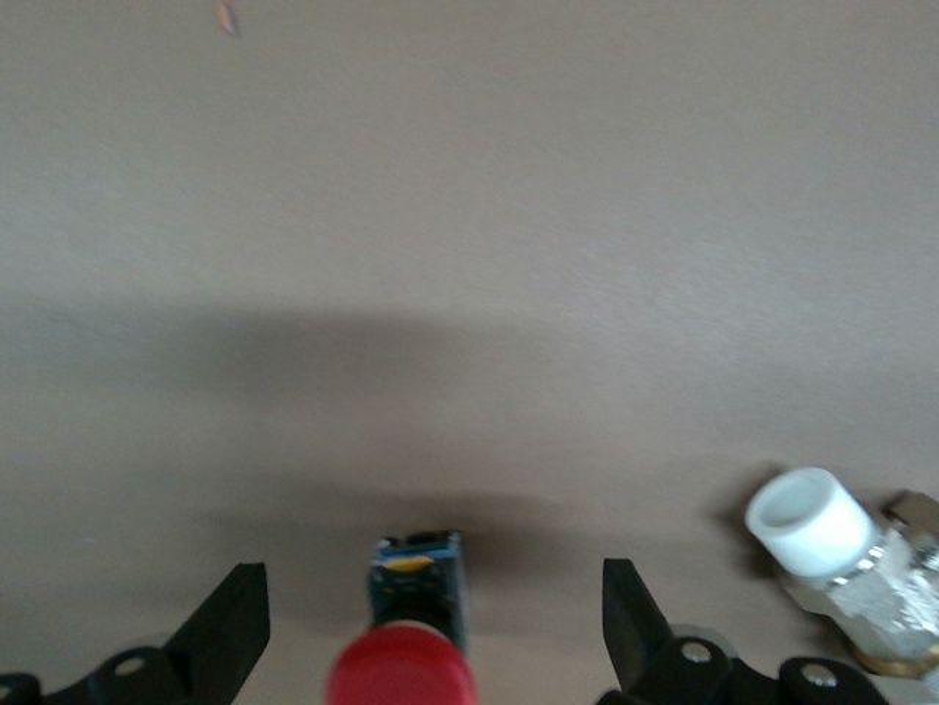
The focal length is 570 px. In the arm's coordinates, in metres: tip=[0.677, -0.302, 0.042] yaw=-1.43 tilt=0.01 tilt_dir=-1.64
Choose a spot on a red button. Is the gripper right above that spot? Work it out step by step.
Red button: pixel (396, 664)
Where the gripper would land: (446, 506)
Error right in the picture ≈ -0.010 m
Error up in the picture ≈ -0.013 m
Picture right, in the arm's axes = (cos(yaw), sin(yaw)) = (cos(-1.43), sin(-1.43)) = (0.140, -0.990)
Picture up, in the arm's axes = (-sin(yaw), cos(yaw)) = (0.990, 0.140)
Move = error right * picture right + error up * picture up = -0.010 * (0.140, -0.990) + (-0.013) * (0.990, 0.140) = (-0.014, 0.008) m
New position = tip + move = (0.677, -0.302) + (-0.014, 0.008) = (0.663, -0.294) m
Distance to move = sqrt((-0.014)^2 + 0.008^2) = 0.016 m
Lined up (within 0.02 m)? 0.016 < 0.02, so yes
